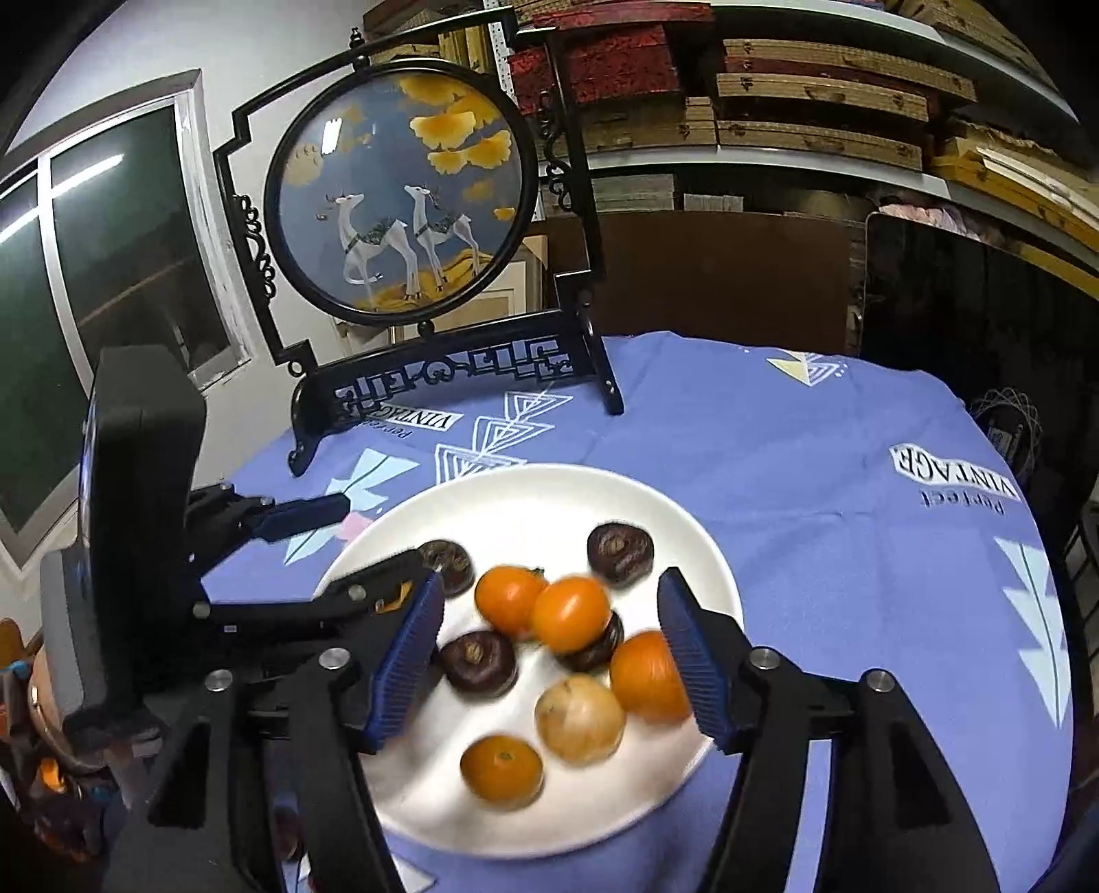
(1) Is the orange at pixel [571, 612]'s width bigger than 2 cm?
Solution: Yes
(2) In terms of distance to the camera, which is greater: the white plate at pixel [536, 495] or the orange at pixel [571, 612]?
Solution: white plate
